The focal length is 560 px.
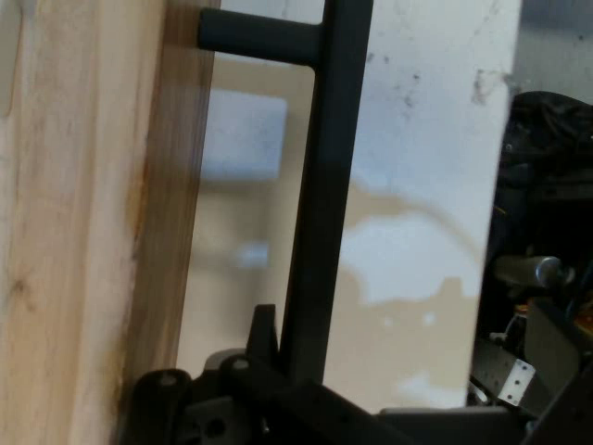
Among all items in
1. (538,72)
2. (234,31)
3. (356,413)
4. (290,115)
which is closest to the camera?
(356,413)

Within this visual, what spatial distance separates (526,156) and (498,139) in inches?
18.85

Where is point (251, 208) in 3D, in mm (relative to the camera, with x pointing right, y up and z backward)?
(-21, 6, -255)

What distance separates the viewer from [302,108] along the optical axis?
0.256 metres

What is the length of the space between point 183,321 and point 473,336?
5.34 inches

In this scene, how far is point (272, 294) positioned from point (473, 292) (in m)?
0.094

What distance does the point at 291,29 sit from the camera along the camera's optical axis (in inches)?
6.41

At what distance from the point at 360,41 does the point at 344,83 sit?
0.043 ft

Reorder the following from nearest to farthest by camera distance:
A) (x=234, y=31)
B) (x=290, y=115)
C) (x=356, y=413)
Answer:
(x=356, y=413) → (x=234, y=31) → (x=290, y=115)

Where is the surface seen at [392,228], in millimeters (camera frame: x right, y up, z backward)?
(44, -3, -260)

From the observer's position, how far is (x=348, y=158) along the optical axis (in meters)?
0.163

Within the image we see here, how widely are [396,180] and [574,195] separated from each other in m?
0.481

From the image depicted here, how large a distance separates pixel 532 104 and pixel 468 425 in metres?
0.673

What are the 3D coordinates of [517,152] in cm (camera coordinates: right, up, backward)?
(27.4, 8.6, -70.2)

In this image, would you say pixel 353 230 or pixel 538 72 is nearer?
pixel 353 230

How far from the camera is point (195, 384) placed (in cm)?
12.7

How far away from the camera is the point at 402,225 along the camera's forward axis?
0.855 ft

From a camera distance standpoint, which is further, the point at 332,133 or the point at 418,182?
the point at 418,182

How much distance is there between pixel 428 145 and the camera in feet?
0.855

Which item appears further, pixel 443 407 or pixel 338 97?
pixel 443 407

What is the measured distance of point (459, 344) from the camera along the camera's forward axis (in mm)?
264

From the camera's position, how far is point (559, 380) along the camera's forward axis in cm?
15.0

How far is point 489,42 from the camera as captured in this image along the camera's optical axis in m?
0.261
